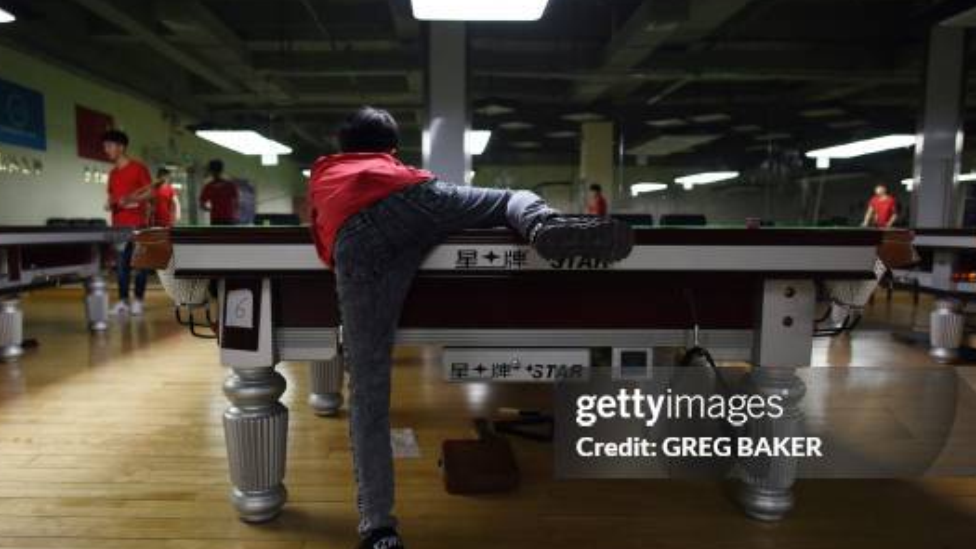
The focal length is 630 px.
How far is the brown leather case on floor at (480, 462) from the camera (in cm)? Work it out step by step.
Opposite edges: (440, 465), (518, 465)
Physical span: about 29.0 cm
Apparent span = 518 - 440 = 78 px
Depth = focal length * physical span / apparent span = 630 * 29.0 / 78 = 234.2 cm
